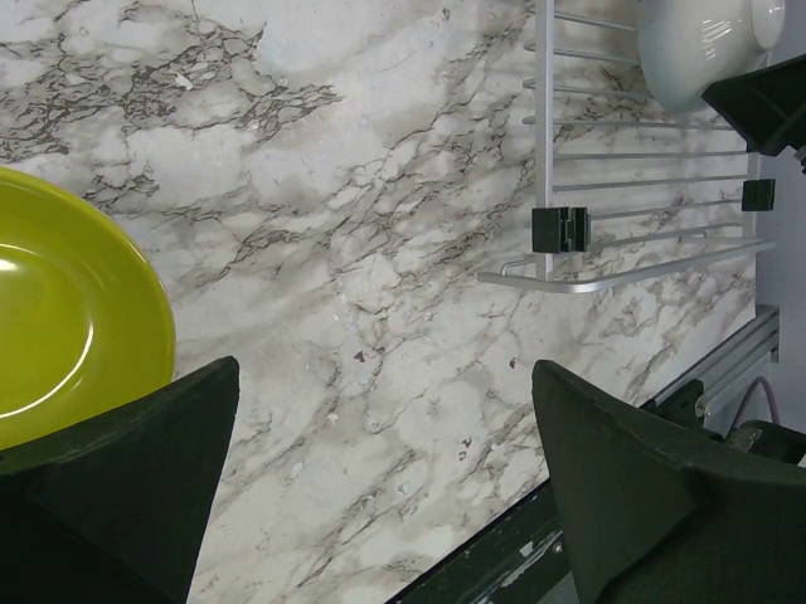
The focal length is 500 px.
Prompt: Measure the gap from the fingertips to the white bowl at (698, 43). Use cm. Leave out the unit.
Response: 37.1

